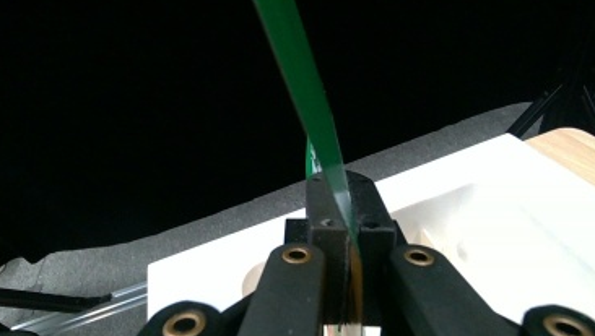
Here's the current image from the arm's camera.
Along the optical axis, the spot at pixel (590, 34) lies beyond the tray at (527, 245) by 0.790 m.
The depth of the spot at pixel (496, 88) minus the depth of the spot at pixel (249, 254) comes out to 0.746 m.
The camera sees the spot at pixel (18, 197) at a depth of 0.994 m.
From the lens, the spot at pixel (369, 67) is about 1.008 m away.
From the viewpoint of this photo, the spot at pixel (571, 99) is 1.225 m away.
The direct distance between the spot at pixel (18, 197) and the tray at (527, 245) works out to 1.203 m.
